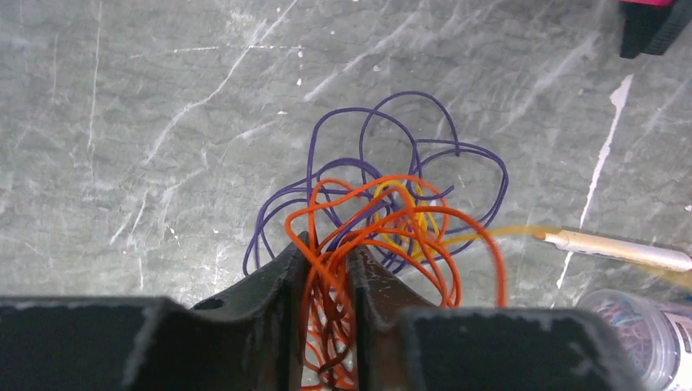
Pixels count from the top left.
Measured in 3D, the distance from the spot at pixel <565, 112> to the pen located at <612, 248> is 3.7 in.
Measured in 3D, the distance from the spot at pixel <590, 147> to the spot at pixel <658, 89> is 2.2 in.
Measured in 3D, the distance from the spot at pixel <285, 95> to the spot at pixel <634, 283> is 10.4 in.
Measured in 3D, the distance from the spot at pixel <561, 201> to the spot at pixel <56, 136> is 12.5 in.
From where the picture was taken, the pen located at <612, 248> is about 8.9 in away.
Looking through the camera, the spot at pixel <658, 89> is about 8.7 in away.
